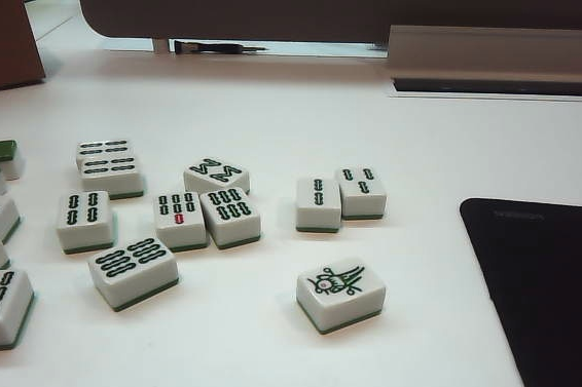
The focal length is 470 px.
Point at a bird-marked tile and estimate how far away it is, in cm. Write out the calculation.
Position in the image: (341, 293)
Edge pixels: (301, 307), (380, 279)
Apparent size = √((380 - 301)² + (307 - 279)²) = 84 px
Physical size ≈ 4.9 cm
Depth = focal length × physical size / apparent size = 470 × 4.9 / 84 = 27.4 cm
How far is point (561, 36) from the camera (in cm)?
62.2
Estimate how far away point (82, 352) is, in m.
0.25
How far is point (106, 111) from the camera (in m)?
0.52
